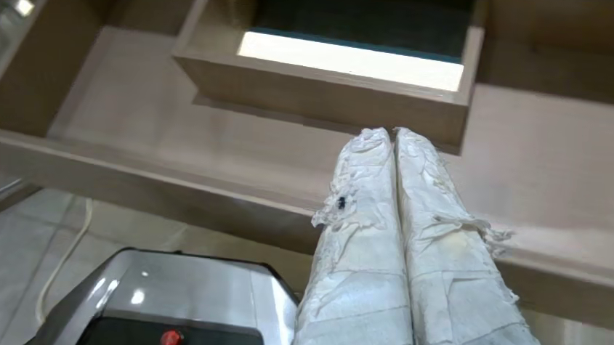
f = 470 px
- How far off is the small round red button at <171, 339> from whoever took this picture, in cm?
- approx. 64.8 centimetres
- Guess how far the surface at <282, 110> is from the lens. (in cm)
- approx. 74.8 centimetres
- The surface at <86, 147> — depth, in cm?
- approx. 79.8 centimetres
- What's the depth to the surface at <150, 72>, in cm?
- approx. 83.4 centimetres
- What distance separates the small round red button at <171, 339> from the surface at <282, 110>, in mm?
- approx. 365 millimetres
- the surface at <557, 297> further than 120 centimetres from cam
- no
